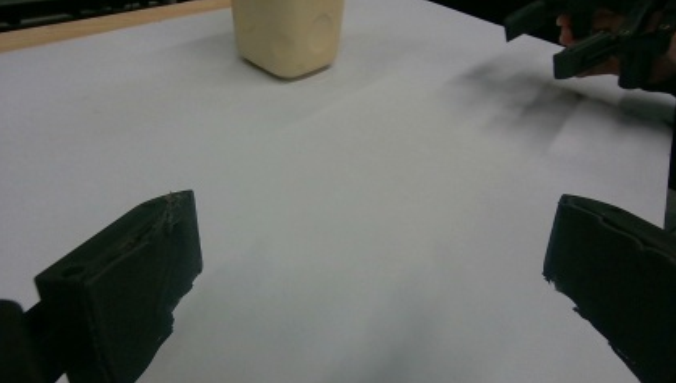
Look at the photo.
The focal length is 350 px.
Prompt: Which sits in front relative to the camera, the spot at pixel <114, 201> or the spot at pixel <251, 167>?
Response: The spot at pixel <114, 201>.

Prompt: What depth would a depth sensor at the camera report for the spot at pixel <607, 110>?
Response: Around 37.3 cm.

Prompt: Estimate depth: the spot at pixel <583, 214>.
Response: Around 7.5 cm.

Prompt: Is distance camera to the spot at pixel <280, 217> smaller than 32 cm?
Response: Yep.

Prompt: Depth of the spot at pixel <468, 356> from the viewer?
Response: Around 16.4 cm.

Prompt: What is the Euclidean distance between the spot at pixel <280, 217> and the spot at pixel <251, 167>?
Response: Around 4.9 cm.

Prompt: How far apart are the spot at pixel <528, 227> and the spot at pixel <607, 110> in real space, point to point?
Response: Around 24.4 cm.

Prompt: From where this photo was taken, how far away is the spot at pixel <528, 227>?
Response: Around 23.0 cm.

